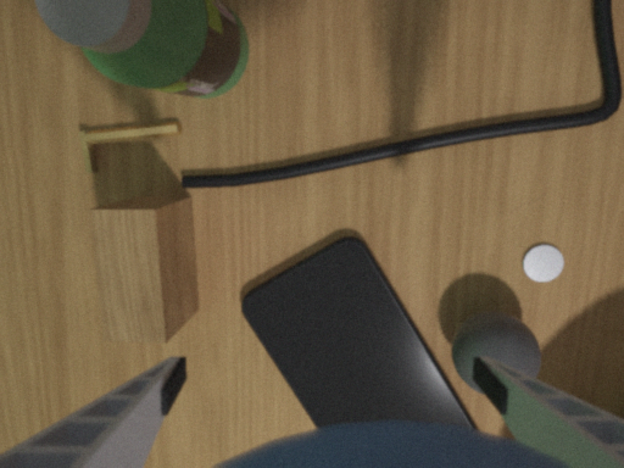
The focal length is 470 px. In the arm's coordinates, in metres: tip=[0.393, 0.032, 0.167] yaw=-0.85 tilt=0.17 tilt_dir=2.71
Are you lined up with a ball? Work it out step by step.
Ball: pixel (496, 344)
Spot straight below the gripper: (347, 280)
Offset right in the picture ≈ 0.068 m
Offset up in the picture ≈ -0.017 m
Picture right, in the arm's axes = (cos(yaw), sin(yaw)) = (cos(-0.85), sin(-0.85)) = (0.660, -0.751)
Picture up, in the arm's axes = (-sin(yaw), cos(yaw)) = (0.751, 0.660)
Move = offset right × picture right + offset up × picture up = 0.068 × (0.660, -0.751) + (-0.017) × (0.751, 0.660) = (0.032, -0.062) m
Target = tip + move = (0.393, 0.032) + (0.032, -0.062) = (0.425, -0.030) m
Length of the move = √(0.032² + (-0.062)²) = 0.070 m
Lined up (within 0.02 m)? 0.070 ≥ 0.02, so no
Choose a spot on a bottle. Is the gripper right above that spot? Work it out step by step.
Bottle: pixel (156, 42)
Spot straight below the gripper: (347, 280)
Offset right in the picture ≈ -0.061 m
Offset up in the picture ≈ 0.102 m
Picture right, in the arm's axes = (cos(yaw), sin(yaw)) = (cos(-0.85), sin(-0.85)) = (0.660, -0.751)
Picture up, in the arm's axes = (-sin(yaw), cos(yaw)) = (0.751, 0.660)
Move = offset right × picture right + offset up × picture up = -0.061 × (0.660, -0.751) + 0.102 × (0.751, 0.660) = (0.036, 0.113) m
Target = tip + move = (0.393, 0.032) + (0.036, 0.113) = (0.429, 0.145) m
Length of the move = √(0.036² + 0.113²) = 0.119 m
Lined up (within 0.02 m)? 0.119 ≥ 0.02, so no
